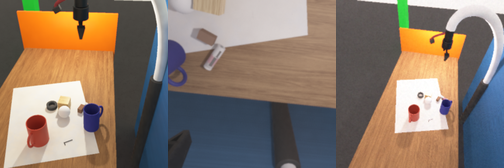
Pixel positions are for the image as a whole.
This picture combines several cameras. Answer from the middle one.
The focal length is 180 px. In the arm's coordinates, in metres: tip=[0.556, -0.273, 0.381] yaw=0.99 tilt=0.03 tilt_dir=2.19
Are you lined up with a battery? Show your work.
Battery: at (214, 57)
Going straight down, the gripper lands at: (264, 38)
Offset right in the image ≈ -0.123 m
Offset up in the image ≈ -0.042 m
Image right, in the arm's axes = (cos(yaw), sin(yaw)) = (cos(0.99), sin(0.99)) = (0.549, 0.836)
Image up, in the arm's axes = (-sin(yaw), cos(yaw)) = (-0.836, 0.549)
Move = offset right × image right + offset up × image up = -0.123 × (0.549, 0.836) + (-0.042) × (-0.836, 0.549) = (-0.032, -0.126) m
New position = tip + move = (0.556, -0.273) + (-0.032, -0.126) = (0.524, -0.399) m
Length of the move = √((-0.032)² + (-0.126)²) = 0.130 m
Lined up (within 0.02 m)? 0.130 ≥ 0.02, so no
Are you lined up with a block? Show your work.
Block: at (206, 37)
Going straight down, the gripper lands at: (264, 38)
Offset right in the image ≈ -0.134 m
Offset up in the image ≈ 0.007 m
Image right, in the arm's axes = (cos(yaw), sin(yaw)) = (cos(0.99), sin(0.99)) = (0.549, 0.836)
Image up, in the arm's axes = (-sin(yaw), cos(yaw)) = (-0.836, 0.549)
Move = offset right × image right + offset up × image up = -0.134 × (0.549, 0.836) + 0.007 × (-0.836, 0.549) = (-0.079, -0.108) m
New position = tip + move = (0.556, -0.273) + (-0.079, -0.108) = (0.477, -0.381) m
Length of the move = √((-0.079)² + (-0.108)²) = 0.134 m
Lined up (within 0.02 m)? 0.134 ≥ 0.02, so no
